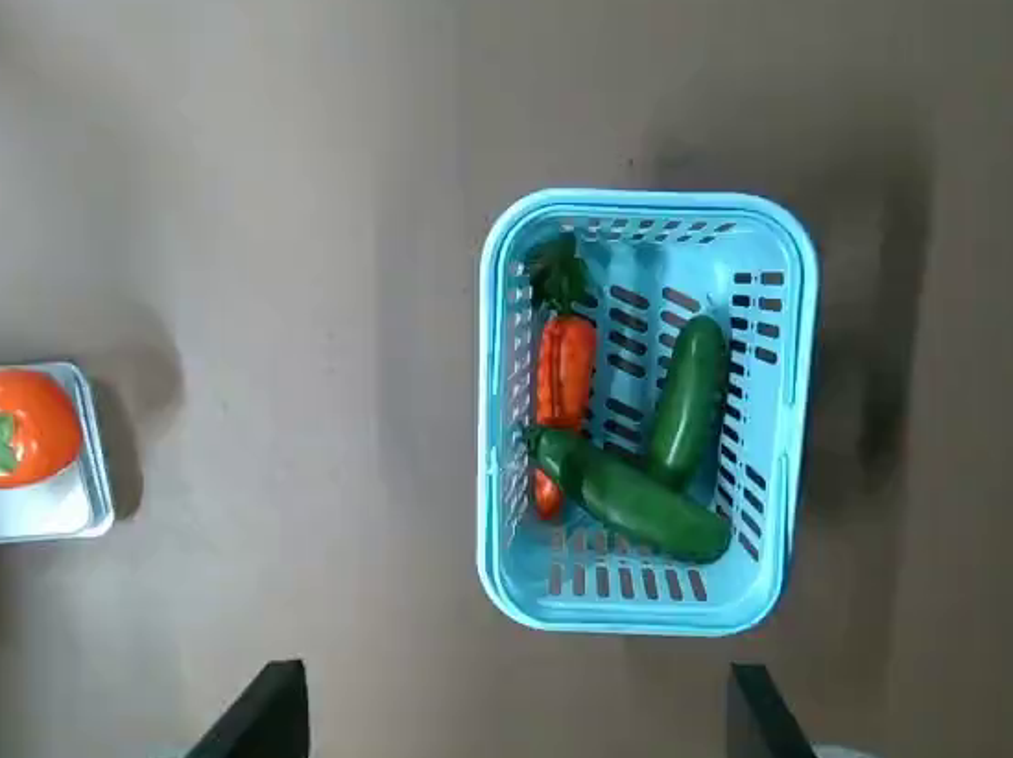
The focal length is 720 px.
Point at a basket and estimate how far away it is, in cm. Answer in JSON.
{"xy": [672, 255], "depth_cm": 56.0}
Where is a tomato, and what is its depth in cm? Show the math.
Position in the image: (24, 425)
Edge pixels: (25, 369), (25, 484)
Apparent size = 484 - 369 = 115 px
True size ≈ 8.4 cm
Depth = focal length × true size / apparent size = 720 × 8.4 / 115 = 52.6 cm
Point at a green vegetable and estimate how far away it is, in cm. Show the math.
Position in the image: (652, 513)
Edge pixels: (528, 442), (721, 554)
Apparent size = √((721 - 528)² + (554 - 442)²) = 223 px
True size ≈ 16.4 cm
Depth = focal length × true size / apparent size = 720 × 16.4 / 223 = 53.0 cm
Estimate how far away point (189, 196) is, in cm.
56.0
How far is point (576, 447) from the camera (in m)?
0.534
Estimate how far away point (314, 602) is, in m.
0.627
